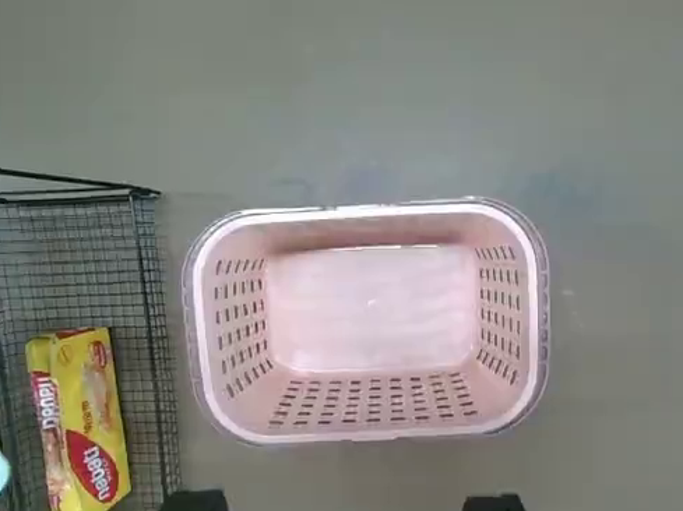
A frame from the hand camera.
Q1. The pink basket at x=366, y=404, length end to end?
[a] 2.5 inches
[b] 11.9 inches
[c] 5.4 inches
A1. [b] 11.9 inches

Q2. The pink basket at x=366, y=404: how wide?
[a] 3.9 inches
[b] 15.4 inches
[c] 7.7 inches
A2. [c] 7.7 inches

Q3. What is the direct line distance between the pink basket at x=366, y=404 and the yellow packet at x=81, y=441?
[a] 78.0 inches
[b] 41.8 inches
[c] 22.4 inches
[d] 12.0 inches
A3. [d] 12.0 inches

